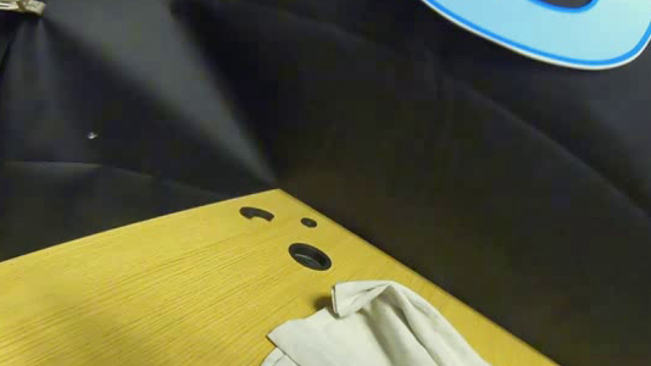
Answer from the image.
Which one is more in the foreground, the spot at pixel (523, 217) or the spot at pixel (259, 142)?

spot at pixel (523, 217)

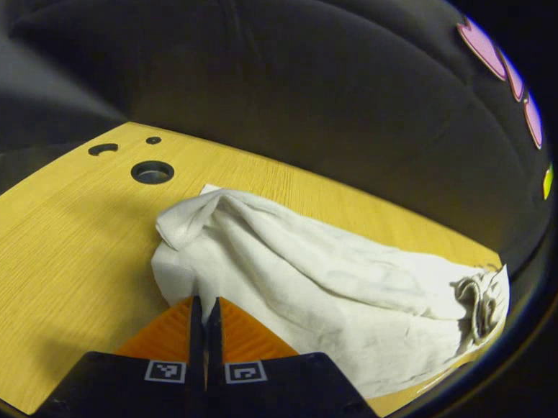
Which one is more in the foreground, the spot at pixel (287, 340) or the spot at pixel (129, 229)?

spot at pixel (287, 340)

